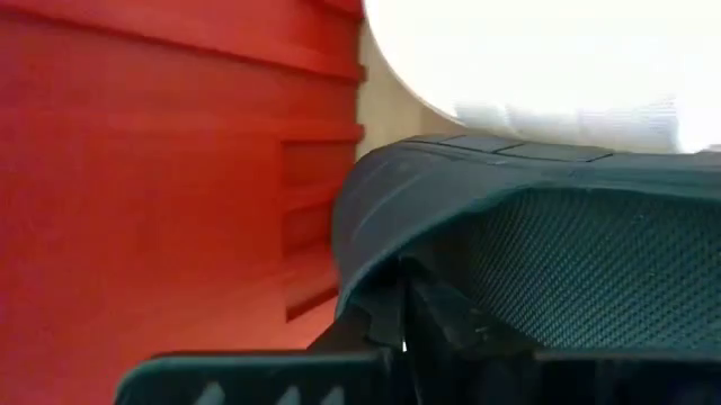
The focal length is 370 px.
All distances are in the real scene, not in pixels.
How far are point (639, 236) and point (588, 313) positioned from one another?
0.087ft

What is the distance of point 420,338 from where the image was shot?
0.081 m

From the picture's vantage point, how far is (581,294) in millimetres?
109

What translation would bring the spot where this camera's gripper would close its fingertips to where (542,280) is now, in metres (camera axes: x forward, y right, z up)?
(0.004, 0.046, -0.004)

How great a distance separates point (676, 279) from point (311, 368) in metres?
0.109

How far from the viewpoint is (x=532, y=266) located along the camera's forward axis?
0.114 metres

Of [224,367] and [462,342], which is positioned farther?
[462,342]

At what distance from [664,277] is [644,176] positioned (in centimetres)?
2.8

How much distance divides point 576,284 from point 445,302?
5.8cm

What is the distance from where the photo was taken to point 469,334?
0.062 m

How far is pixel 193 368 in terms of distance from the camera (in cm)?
3.5

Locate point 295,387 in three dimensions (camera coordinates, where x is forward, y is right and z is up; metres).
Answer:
(0.036, -0.007, -0.018)

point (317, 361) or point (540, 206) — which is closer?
point (317, 361)

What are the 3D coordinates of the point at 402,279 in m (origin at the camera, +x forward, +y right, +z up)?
(0.089, 0.010, -0.018)

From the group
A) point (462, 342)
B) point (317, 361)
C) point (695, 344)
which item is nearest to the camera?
point (317, 361)

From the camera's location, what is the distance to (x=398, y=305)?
75mm

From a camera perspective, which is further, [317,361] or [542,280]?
[542,280]

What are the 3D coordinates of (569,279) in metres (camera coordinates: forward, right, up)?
(0.110, 0.063, -0.022)

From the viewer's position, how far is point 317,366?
0.035 m

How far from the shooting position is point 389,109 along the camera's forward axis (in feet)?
0.662

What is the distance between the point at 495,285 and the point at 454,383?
0.209 feet

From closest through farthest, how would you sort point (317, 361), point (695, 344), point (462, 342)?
point (317, 361) → point (462, 342) → point (695, 344)

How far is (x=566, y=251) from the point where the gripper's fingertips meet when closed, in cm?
5.1

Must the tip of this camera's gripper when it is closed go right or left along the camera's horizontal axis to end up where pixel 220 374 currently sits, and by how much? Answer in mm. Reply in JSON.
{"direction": "left", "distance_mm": 24}

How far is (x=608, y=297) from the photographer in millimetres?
106
